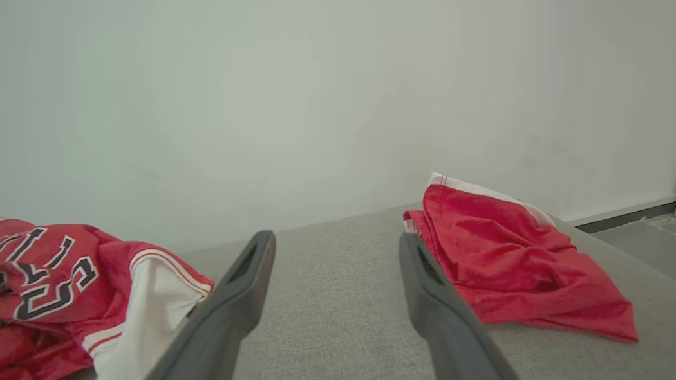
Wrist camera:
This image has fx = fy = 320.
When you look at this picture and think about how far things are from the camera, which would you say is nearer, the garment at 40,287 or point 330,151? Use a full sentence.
Weighing the garment at 40,287 against point 330,151 for camera distance, the nearer is the garment at 40,287.

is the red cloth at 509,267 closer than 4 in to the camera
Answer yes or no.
No

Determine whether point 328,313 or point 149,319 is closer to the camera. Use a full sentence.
Looking at point 328,313 and point 149,319, what sits nearer the lens is point 149,319.

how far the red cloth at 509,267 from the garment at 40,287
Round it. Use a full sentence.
The direct distance between the red cloth at 509,267 and the garment at 40,287 works out to 14 in.

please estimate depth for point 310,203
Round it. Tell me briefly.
The z-distance from the camera to point 310,203 is 29 in.

